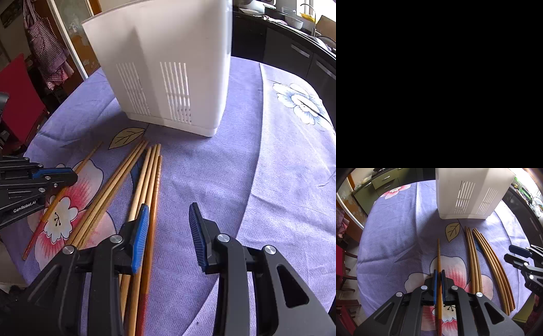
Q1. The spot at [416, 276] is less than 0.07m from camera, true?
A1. No.

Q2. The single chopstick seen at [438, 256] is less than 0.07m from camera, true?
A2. No.

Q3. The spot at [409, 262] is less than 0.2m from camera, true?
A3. Yes.

